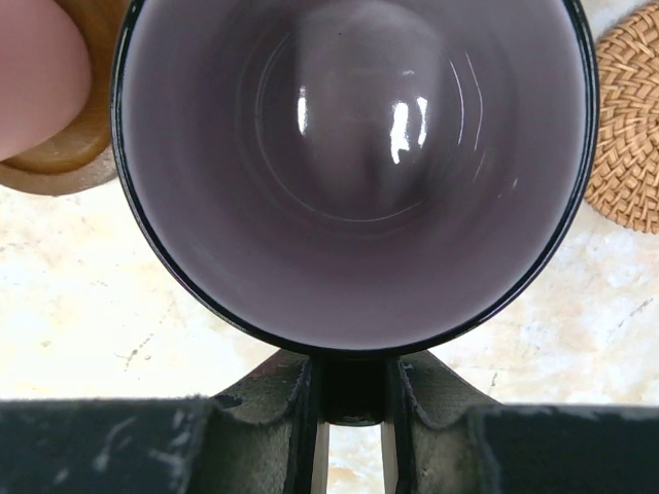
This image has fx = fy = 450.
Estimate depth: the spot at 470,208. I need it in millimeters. 116 millimeters
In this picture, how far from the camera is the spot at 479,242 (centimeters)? 10.3 centimeters
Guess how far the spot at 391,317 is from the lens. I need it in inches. 3.9 inches
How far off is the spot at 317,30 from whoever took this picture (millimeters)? 143 millimeters
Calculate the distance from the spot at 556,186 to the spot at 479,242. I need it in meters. 0.023 meters
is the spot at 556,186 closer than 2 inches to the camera no
